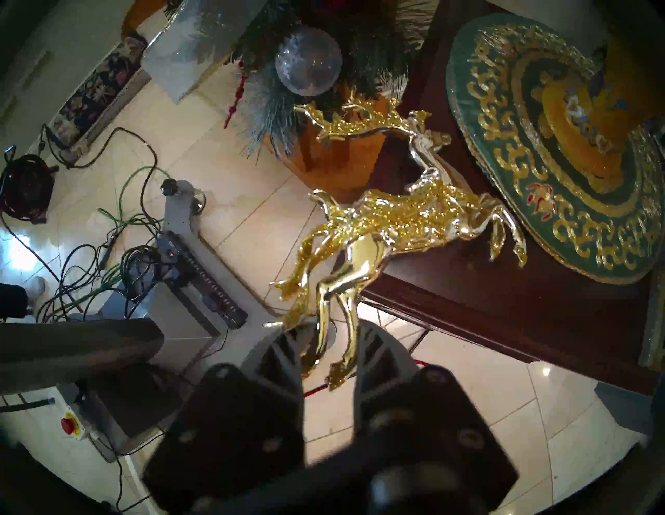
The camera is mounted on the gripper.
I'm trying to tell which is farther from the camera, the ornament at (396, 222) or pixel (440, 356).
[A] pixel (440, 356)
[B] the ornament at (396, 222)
A
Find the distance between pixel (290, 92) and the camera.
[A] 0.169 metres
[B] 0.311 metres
B
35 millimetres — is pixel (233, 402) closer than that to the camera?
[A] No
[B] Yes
A
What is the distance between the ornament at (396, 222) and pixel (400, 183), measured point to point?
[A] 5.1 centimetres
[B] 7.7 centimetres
A
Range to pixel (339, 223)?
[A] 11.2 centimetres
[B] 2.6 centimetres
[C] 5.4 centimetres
A
